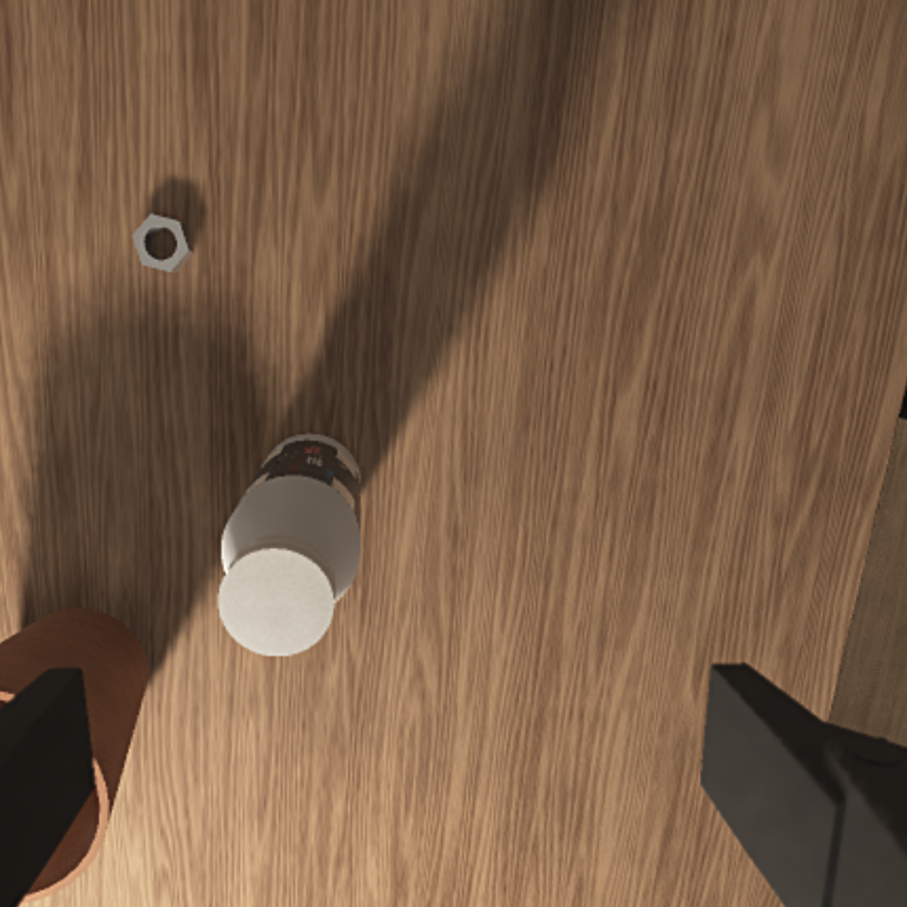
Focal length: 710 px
**Question:** Relative to the claw's center line in the wrist camera, how far up or down is the nut, in centimeters?
**Answer:** up 8.5 cm

**Question:** Compute the up-down displacement of pixel [735, 85] from the gripper's pointing axis in the tool frame. I need it in centimeters.
**Answer:** up 14.3 cm

**Question:** To get my fingers lined up with the bottle, which way and how far do I move sideways, in centimeters?
**Answer:** left 2.5 cm

**Question:** How much approach distance remains between the fingertips and the bottle, in centimeters?
**Answer:** 8.3 cm

**Question:** L/R offset to the nut from the tips, in centimeters?
**Answer:** left 9.5 cm

**Question:** Distance the end effector must still advance to draw level with the nut, in centimeters?
**Answer:** 19.7 cm

